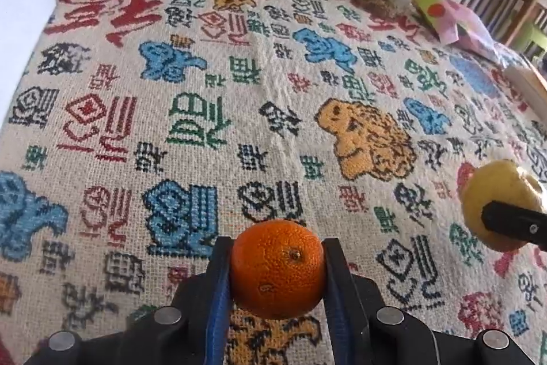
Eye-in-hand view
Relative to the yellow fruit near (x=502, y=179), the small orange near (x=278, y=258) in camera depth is closer.
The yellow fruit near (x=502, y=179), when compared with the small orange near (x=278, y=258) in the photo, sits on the right.
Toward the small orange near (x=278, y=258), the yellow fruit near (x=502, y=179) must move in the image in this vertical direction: down.
